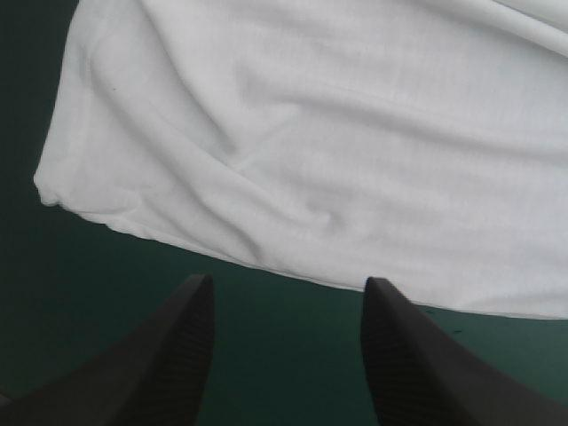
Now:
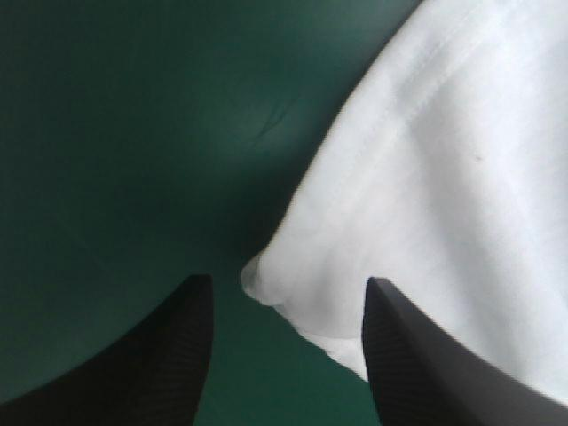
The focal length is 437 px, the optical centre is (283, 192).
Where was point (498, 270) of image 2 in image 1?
[170, 145]
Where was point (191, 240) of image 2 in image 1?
[21, 197]
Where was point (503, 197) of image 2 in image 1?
[153, 107]
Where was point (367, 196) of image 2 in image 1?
[92, 134]
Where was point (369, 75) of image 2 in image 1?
[65, 76]
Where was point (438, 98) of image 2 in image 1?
[100, 73]
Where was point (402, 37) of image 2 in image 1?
[71, 53]
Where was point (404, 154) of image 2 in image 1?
[98, 106]
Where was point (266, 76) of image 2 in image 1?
[21, 97]
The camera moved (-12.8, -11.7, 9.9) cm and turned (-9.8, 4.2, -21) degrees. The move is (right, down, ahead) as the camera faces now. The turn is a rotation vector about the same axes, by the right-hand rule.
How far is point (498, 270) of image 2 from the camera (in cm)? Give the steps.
Same point in image 1: (170, 145)
Lens distortion: small
With the camera's turn undone = (170, 145) rotated by (9.8, -4.2, 21) degrees = (170, 21)
Disparity in x = 170 - 498 = -328 px
Pixels from centre = 170 - 283 = -113 px
Depth = (focal length * move right - pixels from centre * move ahead) / disparity = (437 * (-12.8) - (-113) * 9.9) / (-328) = (-5593.6 - (-1118.7)) / (-328) = -4474.9 / (-328) = 13.6 cm
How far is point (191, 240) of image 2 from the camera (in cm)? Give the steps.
Same point in image 1: (21, 197)
Lens distortion: small
With the camera's turn undone = (21, 197) rotated by (9.8, -4.2, 21) degrees = (-2, 13)
Disparity in y = 13 - 240 = -227 px
Pixels from centre = 13 - 192 = -179 px
Depth = (focal length * move down - pixels from centre * move ahead) / disparity = (437 * (-11.7) - (-179) * 9.9) / (-227) = (-5112.9 - (-1772.1)) / (-227) = -3340.8 / (-227) = 14.7 cm
